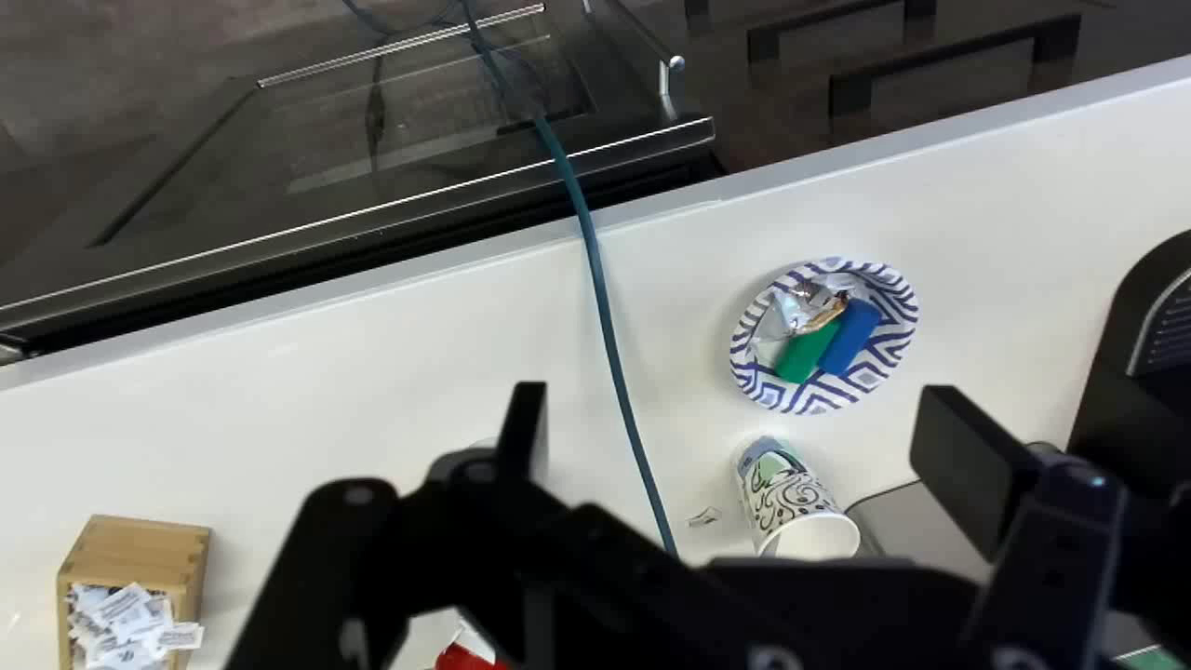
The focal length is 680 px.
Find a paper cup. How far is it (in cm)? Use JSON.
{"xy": [804, 531], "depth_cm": 58.0}
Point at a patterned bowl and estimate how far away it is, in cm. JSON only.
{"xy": [829, 392], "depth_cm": 57.7}
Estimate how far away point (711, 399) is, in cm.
59.9
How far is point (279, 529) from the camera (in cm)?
60.9
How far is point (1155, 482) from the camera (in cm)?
61.3
